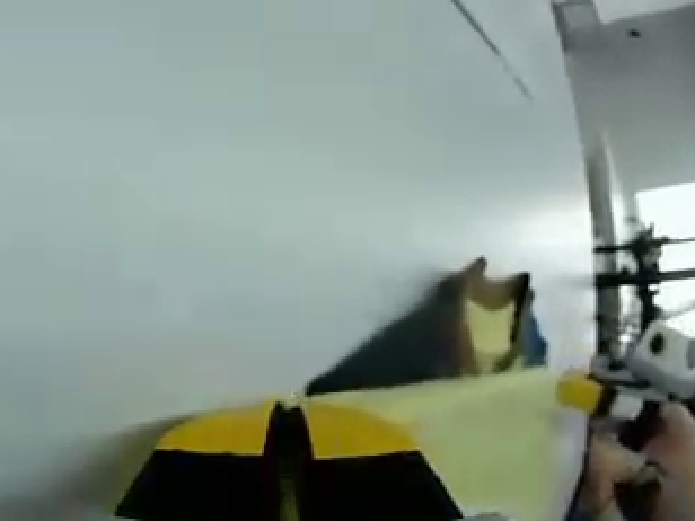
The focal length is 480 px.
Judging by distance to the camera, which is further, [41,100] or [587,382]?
[587,382]

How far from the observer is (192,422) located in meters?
0.102

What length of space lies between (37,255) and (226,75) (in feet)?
0.236

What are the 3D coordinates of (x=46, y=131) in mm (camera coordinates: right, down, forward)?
(-60, -25, 79)

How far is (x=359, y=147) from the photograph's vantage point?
6.82 inches

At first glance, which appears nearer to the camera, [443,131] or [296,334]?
[296,334]

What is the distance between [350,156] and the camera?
6.64 inches

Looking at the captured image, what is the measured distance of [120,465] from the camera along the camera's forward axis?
90 millimetres

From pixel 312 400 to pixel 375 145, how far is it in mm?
99

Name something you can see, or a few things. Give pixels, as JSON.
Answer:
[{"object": "pale yellow garment", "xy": [468, 438]}]

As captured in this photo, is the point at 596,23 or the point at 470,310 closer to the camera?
the point at 470,310

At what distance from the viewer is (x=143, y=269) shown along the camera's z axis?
98mm

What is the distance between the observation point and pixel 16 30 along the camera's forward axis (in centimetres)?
7.1

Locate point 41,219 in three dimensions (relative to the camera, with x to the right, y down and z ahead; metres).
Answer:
(-0.059, -0.007, 0.079)

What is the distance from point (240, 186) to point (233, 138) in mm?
13

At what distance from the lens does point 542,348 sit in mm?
378

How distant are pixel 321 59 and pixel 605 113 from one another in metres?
5.198

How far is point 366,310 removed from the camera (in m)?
0.170
